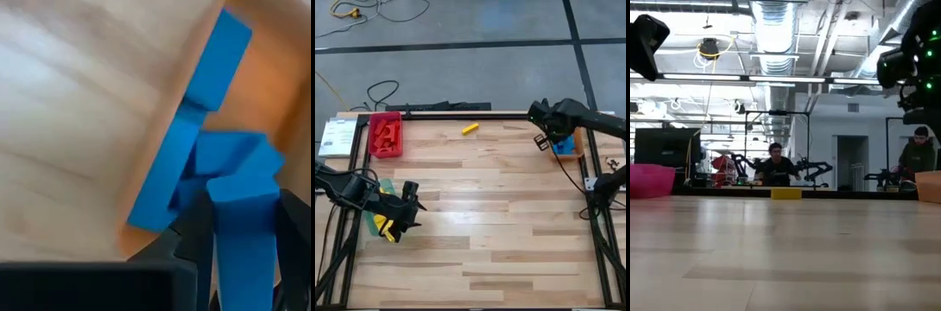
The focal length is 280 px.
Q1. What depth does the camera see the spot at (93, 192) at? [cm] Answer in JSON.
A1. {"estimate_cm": 21.5}

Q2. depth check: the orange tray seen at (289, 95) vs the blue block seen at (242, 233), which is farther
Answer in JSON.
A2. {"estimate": "orange tray"}

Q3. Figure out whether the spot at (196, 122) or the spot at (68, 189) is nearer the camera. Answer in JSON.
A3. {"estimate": "spot at (196, 122)"}

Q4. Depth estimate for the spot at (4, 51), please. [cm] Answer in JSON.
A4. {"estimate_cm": 18.9}

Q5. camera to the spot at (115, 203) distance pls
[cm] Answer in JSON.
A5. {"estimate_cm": 22.0}

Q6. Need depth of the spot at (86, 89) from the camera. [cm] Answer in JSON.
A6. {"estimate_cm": 20.3}

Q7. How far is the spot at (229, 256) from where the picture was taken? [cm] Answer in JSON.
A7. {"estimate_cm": 9.2}

